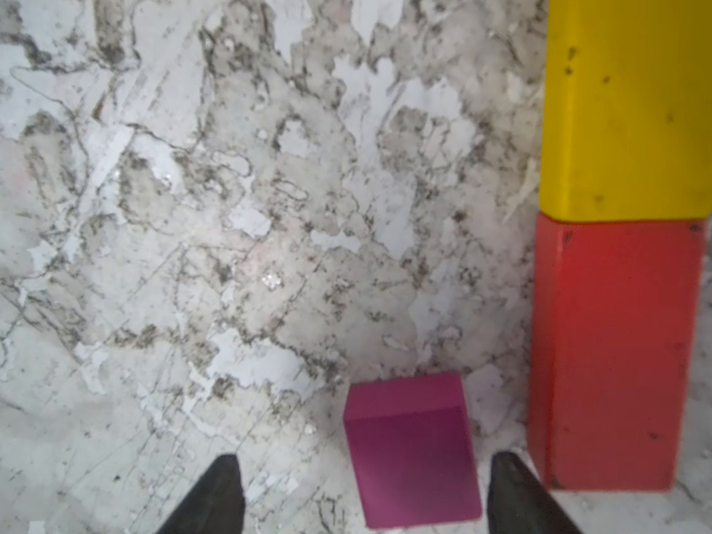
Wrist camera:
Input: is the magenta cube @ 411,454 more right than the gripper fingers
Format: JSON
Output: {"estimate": true}
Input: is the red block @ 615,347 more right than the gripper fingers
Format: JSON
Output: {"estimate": true}
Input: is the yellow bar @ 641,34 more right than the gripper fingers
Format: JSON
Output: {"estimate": true}
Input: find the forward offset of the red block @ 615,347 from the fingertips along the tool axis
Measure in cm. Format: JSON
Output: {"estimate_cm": 1.1}
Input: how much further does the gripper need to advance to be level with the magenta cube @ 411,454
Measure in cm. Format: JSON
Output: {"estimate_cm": 0.9}
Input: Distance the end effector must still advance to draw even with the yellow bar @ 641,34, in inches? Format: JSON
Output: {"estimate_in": 1.0}
